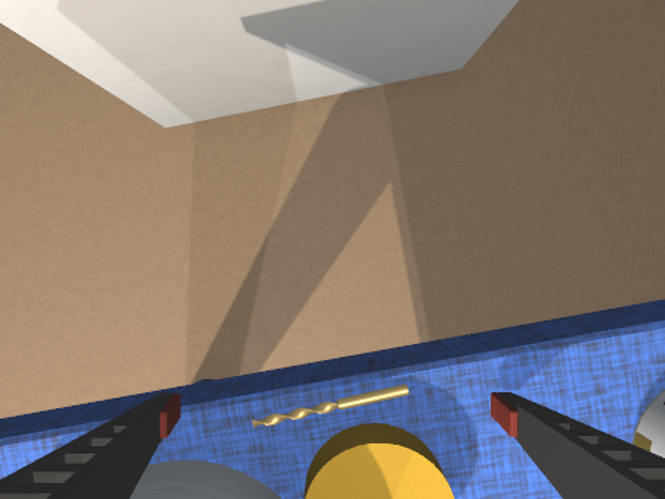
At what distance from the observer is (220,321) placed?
33.30 inches

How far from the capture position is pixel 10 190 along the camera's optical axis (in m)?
0.830

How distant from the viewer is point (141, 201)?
83.4 cm

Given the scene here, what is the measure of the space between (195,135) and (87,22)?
400 mm

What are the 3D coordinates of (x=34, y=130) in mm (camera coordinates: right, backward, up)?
(-548, -826, 217)

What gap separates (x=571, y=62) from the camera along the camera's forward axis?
0.837m

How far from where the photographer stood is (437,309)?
851mm

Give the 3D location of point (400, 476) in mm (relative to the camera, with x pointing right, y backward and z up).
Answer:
(21, -147, -72)

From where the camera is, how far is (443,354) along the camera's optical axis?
169 millimetres

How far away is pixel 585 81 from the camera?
2.752 ft

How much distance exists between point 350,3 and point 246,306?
0.536 meters

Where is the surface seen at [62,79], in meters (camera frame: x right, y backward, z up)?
(-0.494, -0.823, 0.309)

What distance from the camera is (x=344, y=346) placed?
85.2cm

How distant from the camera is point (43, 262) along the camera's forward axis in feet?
2.743
